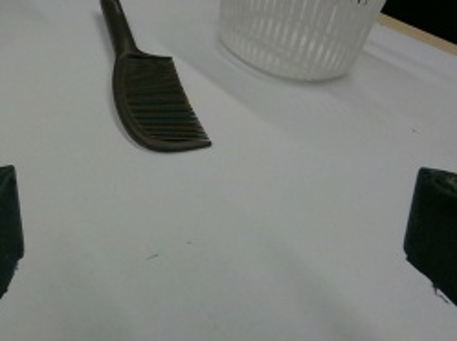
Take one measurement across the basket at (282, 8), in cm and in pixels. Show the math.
Actual size ≈ 12.3 cm
Endpoints: (221, 8), (380, 8)
Apparent size = 380 − 221 = 159 px
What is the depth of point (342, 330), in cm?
16.4
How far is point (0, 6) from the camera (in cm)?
38.9
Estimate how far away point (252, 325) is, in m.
0.16
